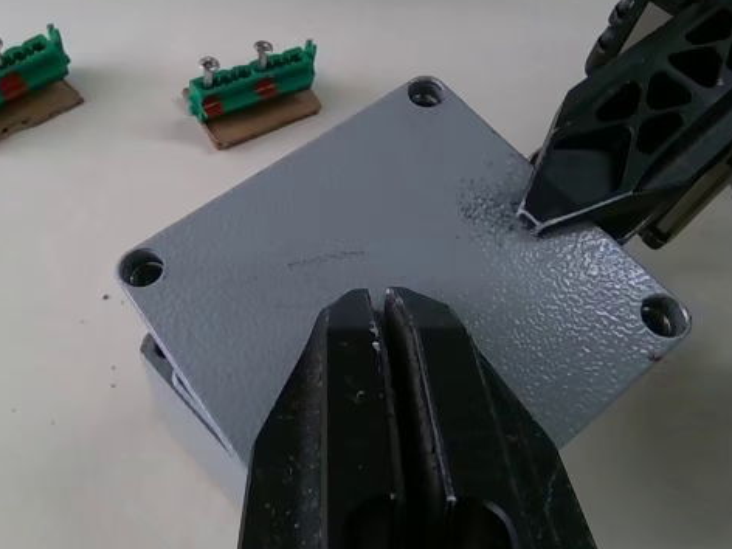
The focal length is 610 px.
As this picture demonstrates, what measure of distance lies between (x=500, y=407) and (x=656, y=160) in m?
0.08

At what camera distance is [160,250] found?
10.8 cm

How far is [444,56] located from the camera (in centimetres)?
25.3

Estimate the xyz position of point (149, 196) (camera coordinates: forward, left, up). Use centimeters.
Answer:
(19.2, 7.0, 2.5)

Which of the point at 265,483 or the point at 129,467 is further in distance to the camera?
the point at 129,467

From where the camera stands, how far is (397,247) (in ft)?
0.38

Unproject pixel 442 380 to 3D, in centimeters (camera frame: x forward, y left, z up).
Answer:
(7.1, -0.9, -1.2)

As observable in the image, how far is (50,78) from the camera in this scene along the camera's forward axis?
19.5cm

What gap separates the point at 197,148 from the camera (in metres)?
0.20

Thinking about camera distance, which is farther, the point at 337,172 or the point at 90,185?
the point at 90,185

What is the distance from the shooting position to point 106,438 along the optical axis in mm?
151

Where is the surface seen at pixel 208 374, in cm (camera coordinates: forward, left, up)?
(9.8, 2.6, -1.6)

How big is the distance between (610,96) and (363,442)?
0.323ft

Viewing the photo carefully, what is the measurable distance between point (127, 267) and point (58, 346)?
0.07 meters

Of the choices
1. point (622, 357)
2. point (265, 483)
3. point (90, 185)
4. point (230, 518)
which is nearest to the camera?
point (265, 483)

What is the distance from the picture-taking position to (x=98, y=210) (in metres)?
0.18

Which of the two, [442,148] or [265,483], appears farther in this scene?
[442,148]

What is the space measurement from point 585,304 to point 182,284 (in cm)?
7.2

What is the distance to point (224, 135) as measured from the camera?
0.674 ft

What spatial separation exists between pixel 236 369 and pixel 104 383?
3.02 inches

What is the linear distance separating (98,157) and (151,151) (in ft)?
0.06

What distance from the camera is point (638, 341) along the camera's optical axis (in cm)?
10.8

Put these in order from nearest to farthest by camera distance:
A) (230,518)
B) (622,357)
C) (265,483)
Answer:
(265,483), (622,357), (230,518)
